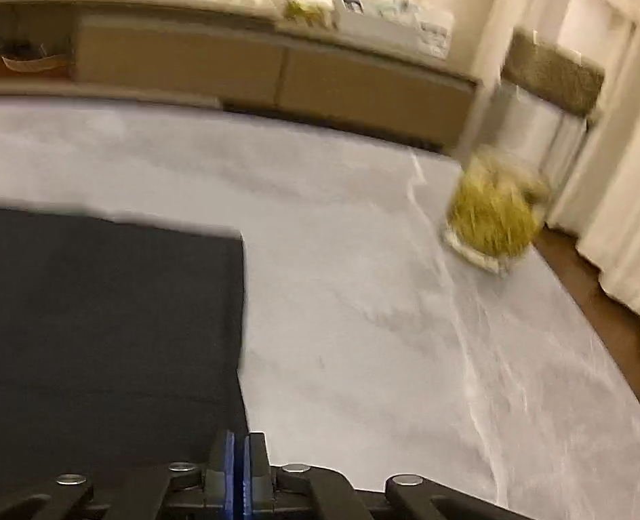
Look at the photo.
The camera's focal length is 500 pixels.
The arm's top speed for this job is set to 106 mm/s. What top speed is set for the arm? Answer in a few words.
106 mm/s
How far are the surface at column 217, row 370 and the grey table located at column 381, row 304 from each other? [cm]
~10.6 centimeters
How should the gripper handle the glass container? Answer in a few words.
Gently, keeping it upright
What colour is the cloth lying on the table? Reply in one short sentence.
The cloth is black.
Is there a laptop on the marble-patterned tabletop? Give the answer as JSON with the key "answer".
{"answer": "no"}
